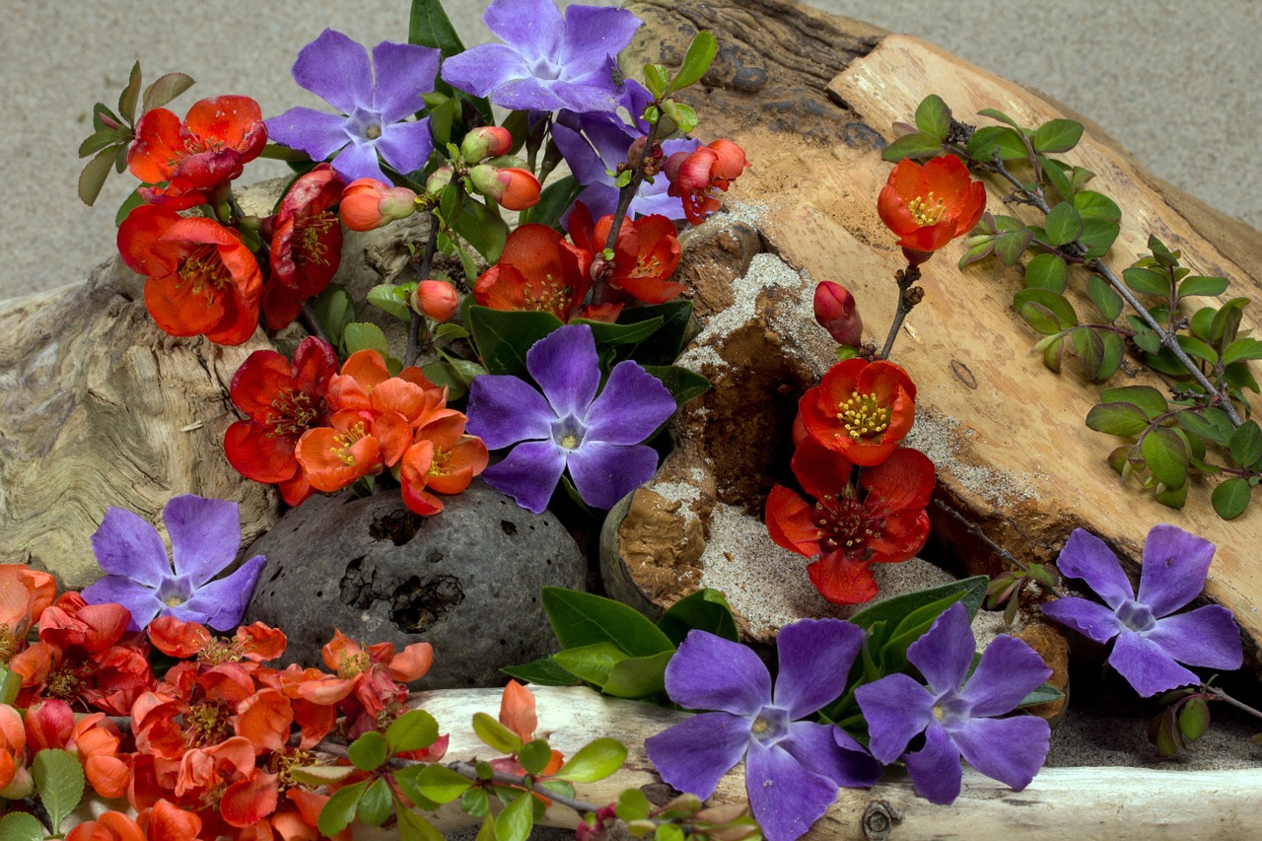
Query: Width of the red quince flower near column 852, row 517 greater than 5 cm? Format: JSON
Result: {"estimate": false}
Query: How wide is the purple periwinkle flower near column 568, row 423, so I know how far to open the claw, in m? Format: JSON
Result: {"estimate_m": 0.046}
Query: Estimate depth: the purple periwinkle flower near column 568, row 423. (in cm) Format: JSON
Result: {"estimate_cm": 40.2}
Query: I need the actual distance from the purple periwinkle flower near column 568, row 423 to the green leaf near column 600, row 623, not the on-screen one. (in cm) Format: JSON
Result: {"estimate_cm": 5.9}
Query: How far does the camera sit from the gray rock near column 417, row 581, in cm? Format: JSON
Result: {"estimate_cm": 38.3}
